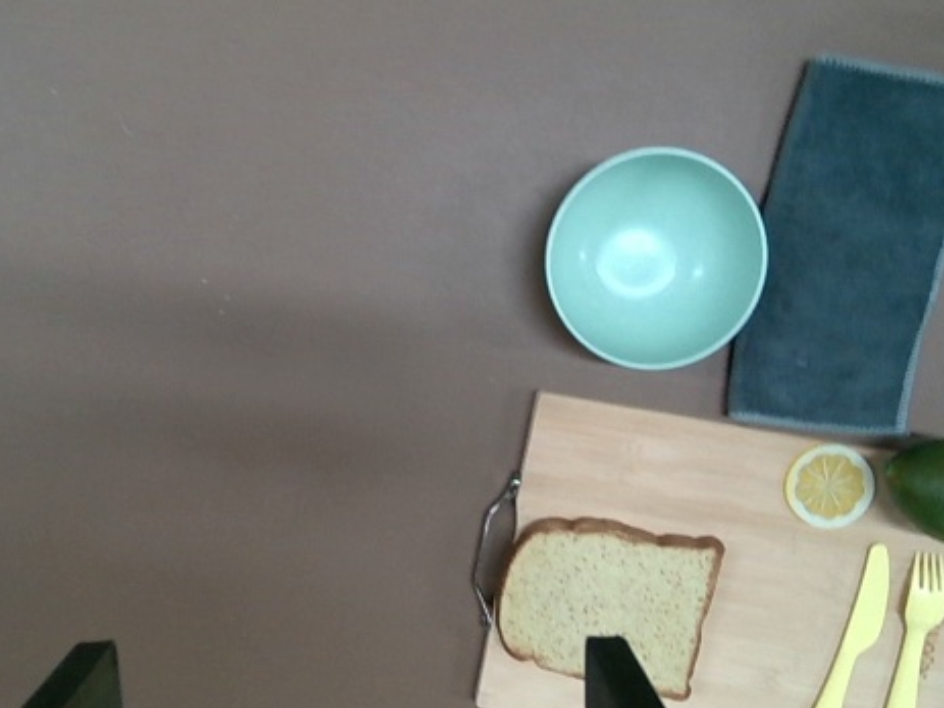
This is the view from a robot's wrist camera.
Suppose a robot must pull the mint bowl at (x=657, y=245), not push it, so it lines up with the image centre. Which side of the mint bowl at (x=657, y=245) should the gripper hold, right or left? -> left
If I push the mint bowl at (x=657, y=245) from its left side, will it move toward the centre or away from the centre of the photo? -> away from the centre
